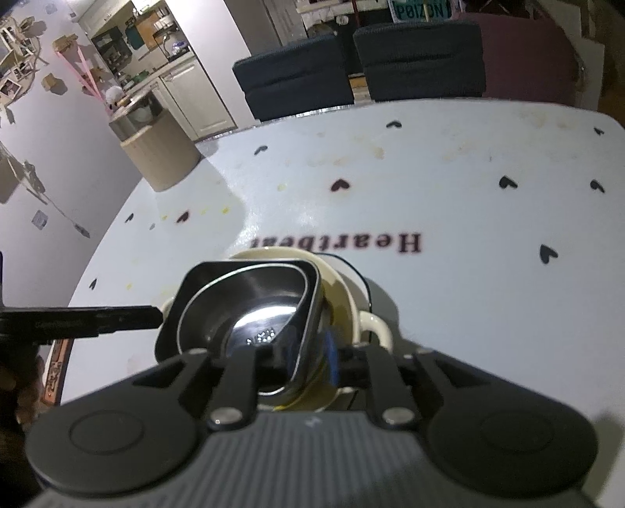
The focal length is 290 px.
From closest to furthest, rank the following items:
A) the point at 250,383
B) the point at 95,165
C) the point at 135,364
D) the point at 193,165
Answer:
the point at 250,383, the point at 135,364, the point at 193,165, the point at 95,165

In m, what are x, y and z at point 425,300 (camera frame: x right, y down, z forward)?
(0.108, 0.033, 0.266)

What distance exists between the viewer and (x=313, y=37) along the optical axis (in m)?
0.69

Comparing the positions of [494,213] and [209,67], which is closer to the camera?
[494,213]

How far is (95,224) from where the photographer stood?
0.89 metres

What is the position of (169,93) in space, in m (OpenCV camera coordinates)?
(-1.281, -1.530, 2.000)

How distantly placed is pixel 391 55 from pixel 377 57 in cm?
4.4

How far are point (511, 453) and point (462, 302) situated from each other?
0.781ft

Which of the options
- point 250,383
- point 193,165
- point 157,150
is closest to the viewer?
point 250,383

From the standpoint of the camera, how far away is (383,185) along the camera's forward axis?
371mm

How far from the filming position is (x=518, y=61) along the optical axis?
3.343 ft

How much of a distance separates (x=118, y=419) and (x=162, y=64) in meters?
3.14

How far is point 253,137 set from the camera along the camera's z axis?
1.896 ft

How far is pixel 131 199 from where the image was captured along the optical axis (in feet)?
2.12

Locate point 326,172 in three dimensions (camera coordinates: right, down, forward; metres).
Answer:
(0.019, -0.142, 0.423)

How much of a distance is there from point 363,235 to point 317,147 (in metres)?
0.22

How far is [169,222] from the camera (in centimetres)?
49.9

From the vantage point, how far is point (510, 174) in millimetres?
312

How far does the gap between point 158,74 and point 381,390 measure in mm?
2787

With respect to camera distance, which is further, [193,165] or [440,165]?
[193,165]

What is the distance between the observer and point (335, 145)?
460 millimetres

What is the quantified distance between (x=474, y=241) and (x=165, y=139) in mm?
590
